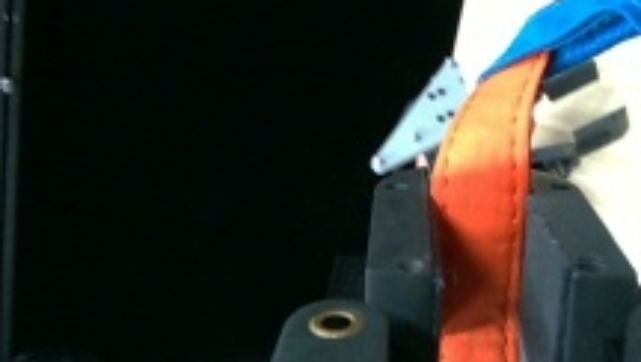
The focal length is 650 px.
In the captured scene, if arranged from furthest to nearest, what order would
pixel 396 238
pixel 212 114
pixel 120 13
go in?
pixel 212 114 > pixel 120 13 > pixel 396 238

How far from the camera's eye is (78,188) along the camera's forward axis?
1.173 m

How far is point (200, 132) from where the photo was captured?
1.223 metres

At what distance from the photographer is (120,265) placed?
125.8 centimetres

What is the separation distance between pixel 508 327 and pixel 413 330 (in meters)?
0.028

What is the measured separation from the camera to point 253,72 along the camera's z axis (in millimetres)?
1218

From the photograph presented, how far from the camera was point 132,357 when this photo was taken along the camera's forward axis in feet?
4.408

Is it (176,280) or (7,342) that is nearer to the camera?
(7,342)

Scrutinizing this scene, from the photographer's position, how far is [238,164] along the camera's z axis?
1.276 m

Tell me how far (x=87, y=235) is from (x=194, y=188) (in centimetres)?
19.9

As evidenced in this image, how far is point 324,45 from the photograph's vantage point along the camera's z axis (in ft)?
4.105

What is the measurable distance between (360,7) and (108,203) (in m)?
0.587

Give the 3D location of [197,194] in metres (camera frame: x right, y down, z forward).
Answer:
(-0.226, 0.025, 1.265)

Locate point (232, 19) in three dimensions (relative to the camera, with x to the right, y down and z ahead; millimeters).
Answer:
(-149, -285, 1170)

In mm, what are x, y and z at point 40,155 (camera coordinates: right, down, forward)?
(-451, -41, 1128)

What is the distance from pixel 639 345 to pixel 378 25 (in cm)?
126.0

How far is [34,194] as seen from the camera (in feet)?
3.759

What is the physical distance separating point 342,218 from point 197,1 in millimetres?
541

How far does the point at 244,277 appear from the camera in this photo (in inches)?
54.20

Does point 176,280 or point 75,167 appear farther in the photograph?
point 176,280

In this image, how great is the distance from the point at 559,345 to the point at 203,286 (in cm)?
131.1

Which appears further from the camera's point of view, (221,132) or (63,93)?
(221,132)

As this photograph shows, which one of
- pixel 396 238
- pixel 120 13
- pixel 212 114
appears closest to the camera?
pixel 396 238
